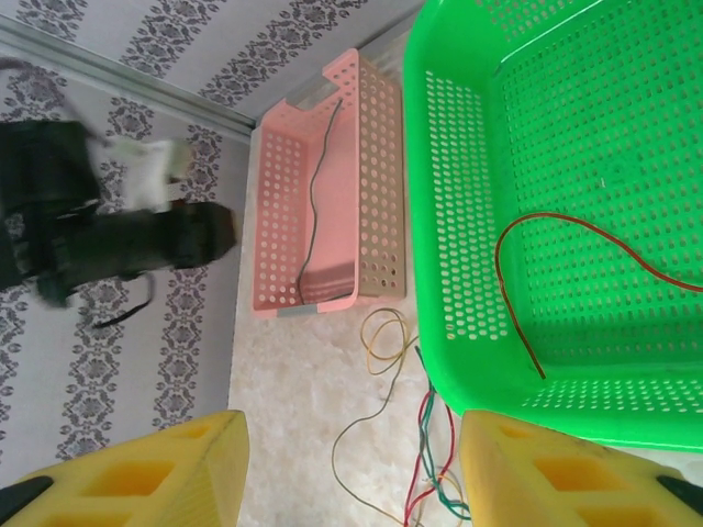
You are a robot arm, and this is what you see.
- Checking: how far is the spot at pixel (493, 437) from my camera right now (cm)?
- approx. 7.6 centimeters
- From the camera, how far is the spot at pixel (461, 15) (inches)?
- approx. 15.1 inches
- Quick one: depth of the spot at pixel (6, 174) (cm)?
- approx. 29.4 centimeters
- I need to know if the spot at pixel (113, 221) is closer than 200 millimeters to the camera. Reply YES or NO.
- NO
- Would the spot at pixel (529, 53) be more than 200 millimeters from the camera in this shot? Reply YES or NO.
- YES
